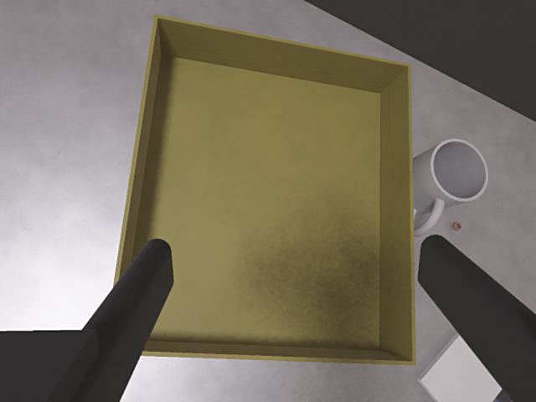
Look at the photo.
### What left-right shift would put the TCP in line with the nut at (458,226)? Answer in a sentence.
Seen from the wrist camera, the nut at (458,226) is offset from the fingertips by 22.4 cm to the right.

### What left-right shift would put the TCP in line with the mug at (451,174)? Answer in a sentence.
Seen from the wrist camera, the mug at (451,174) is offset from the fingertips by 20.2 cm to the right.

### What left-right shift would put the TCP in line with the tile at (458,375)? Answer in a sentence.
Seen from the wrist camera, the tile at (458,375) is offset from the fingertips by 20.2 cm to the right.

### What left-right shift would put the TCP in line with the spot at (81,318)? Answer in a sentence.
Seen from the wrist camera, the spot at (81,318) is offset from the fingertips by 18.4 cm to the left.

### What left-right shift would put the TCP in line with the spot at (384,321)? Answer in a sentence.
Seen from the wrist camera, the spot at (384,321) is offset from the fingertips by 11.7 cm to the right.

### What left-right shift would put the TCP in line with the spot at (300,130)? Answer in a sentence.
Seen from the wrist camera, the spot at (300,130) is offset from the fingertips by 3.1 cm to the right.

